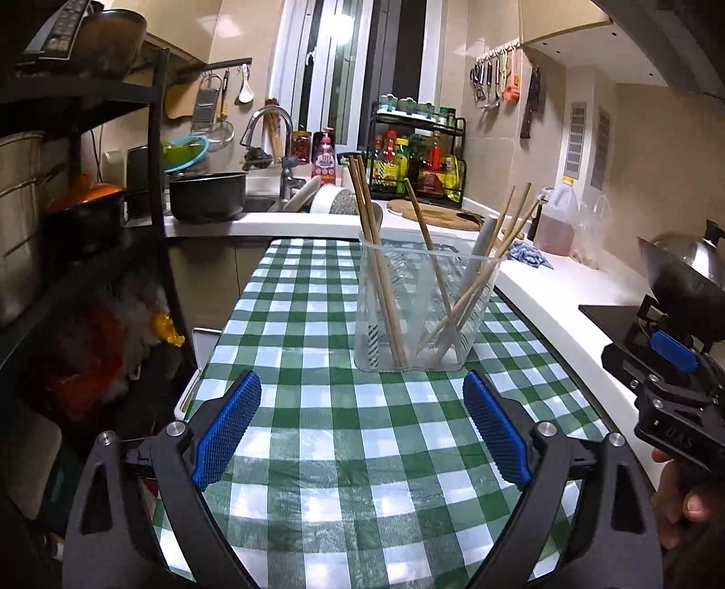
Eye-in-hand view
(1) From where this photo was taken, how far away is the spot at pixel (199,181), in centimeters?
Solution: Depth: 50.8 cm.
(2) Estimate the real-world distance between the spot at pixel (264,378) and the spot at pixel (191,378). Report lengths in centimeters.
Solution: It's about 68.9 cm.
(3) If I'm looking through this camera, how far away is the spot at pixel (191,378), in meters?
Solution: The depth is 0.763 m.
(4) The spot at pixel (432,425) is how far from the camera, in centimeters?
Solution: 24.9 cm from the camera.
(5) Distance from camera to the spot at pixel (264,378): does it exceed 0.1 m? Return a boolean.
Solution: True
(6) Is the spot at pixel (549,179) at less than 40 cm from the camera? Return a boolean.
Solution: False
